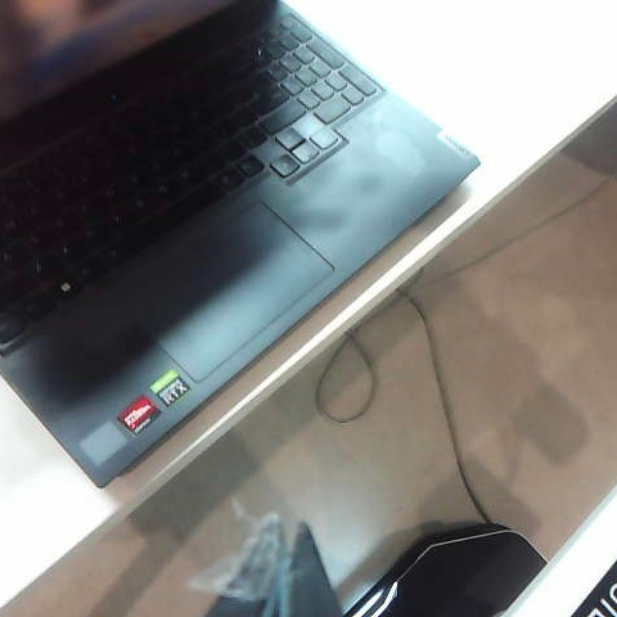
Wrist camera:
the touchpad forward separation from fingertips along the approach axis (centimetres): 27.9
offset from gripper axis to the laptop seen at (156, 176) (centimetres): left: 12.5, down: 3.8
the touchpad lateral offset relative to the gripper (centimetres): left: 6.7
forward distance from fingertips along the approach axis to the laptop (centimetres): 34.0
